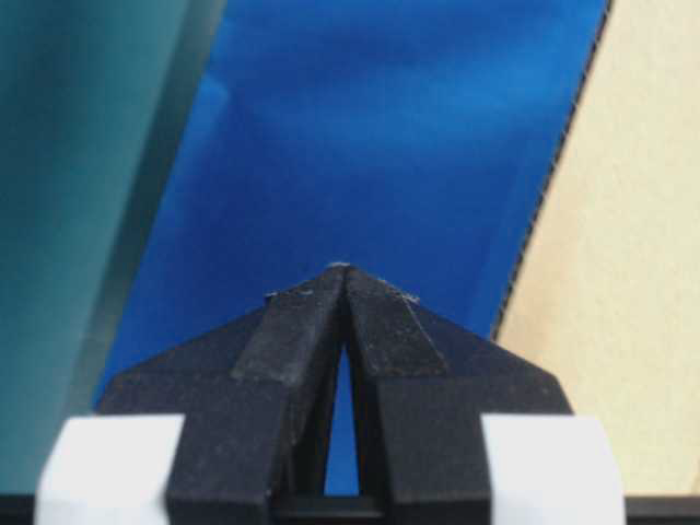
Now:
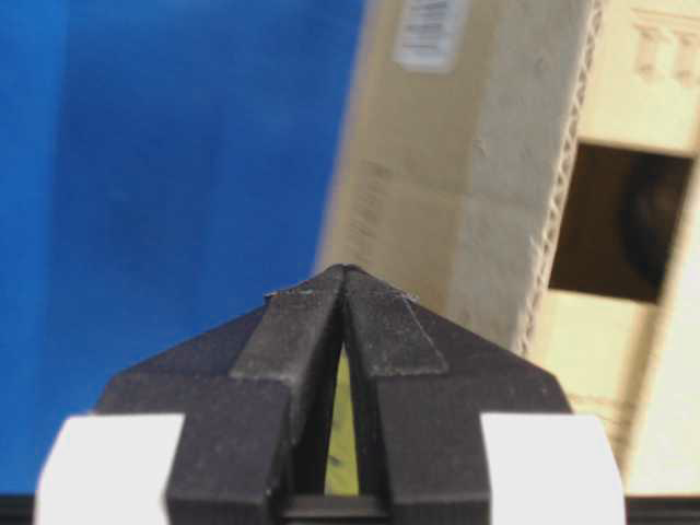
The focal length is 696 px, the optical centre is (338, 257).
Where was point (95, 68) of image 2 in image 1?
[374, 185]
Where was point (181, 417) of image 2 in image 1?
on the gripper
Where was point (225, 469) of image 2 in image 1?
on the gripper
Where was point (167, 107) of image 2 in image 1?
[441, 234]
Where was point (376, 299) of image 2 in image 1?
on the gripper
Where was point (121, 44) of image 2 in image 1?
[405, 165]
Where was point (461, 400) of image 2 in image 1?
on the gripper
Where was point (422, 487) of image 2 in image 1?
on the gripper
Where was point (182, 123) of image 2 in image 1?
[452, 251]
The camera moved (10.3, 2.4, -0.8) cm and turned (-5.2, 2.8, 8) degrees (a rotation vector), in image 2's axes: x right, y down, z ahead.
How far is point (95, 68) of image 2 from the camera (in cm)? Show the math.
In image 1: (374, 185)
Lens distortion: small
With the camera's turn undone = (374, 185) rotated by (5.2, -2.8, -8) degrees = (325, 119)
Shift in x = 325 − 95 = 230 px
Pixels from centre = 325 − 338 = -13 px
Depth = (focal length × move right − pixels from centre × move ahead) / shift = (696 × 10.3 − (-13) × (-0.8)) / 230 = (7168.8 − 10.4) / 230 = 7158.4 / 230 = 31.1 cm
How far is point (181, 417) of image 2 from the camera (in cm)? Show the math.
In image 1: it moves with the camera, so can't triangulate
Depth ≈ 7.2 cm
